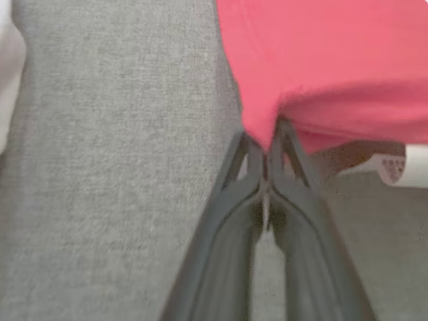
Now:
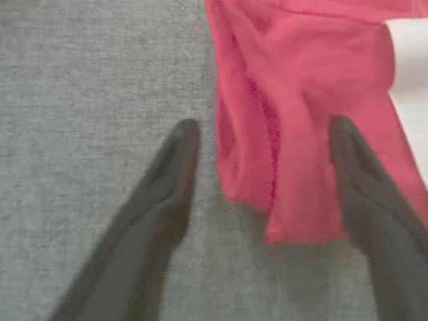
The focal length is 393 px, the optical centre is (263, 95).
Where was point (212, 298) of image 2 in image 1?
out of view
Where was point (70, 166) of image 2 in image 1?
out of view
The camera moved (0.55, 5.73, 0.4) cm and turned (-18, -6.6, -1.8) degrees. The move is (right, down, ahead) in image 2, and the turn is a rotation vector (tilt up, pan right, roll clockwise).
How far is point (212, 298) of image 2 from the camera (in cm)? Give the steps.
Same point in image 1: out of view, so can't triangulate
Depth by eye ≈ 10.9 cm
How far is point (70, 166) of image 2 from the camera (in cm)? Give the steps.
Same point in image 1: out of view, so can't triangulate
Depth by eye ≈ 11.3 cm
